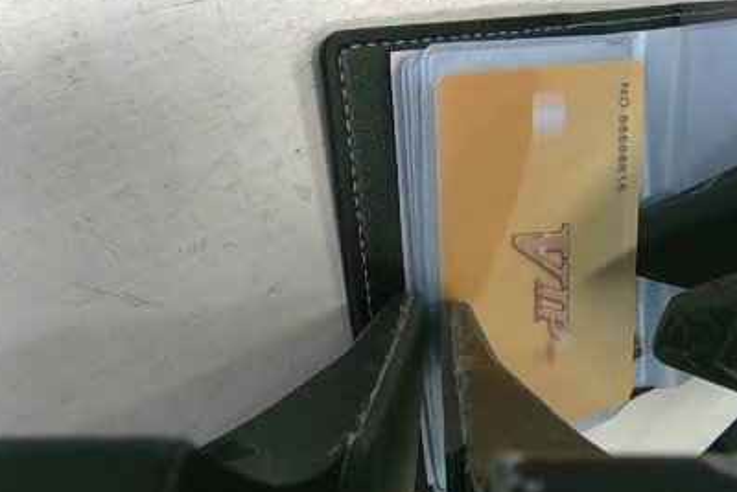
Should a planner that only sees the right half of the picture be able to grasp the tan credit card near (538, 144)?
A. no
B. yes
Answer: B
Does dragging the tan credit card near (538, 144) rightward take it away from the middle of the image?
A. no
B. yes
Answer: B
